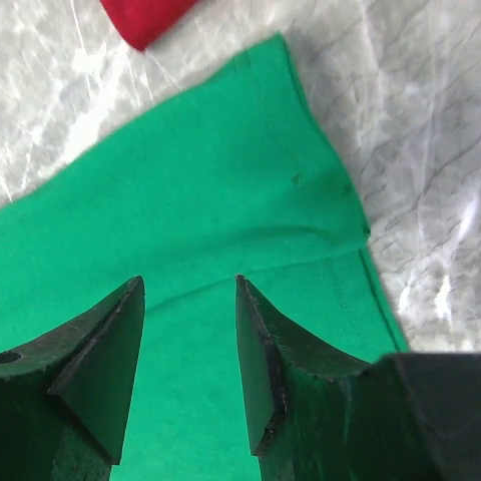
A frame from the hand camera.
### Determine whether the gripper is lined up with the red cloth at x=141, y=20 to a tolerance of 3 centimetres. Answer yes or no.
no

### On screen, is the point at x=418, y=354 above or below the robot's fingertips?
The point at x=418, y=354 appears below the robot's fingertips in the picture.

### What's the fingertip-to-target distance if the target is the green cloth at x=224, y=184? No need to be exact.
The gap from the gripper tips to the green cloth at x=224, y=184 is around 7 centimetres.

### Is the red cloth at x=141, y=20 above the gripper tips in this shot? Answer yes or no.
Yes.

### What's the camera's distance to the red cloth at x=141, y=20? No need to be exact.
From where the picture was taken, the red cloth at x=141, y=20 is about 17 centimetres away.

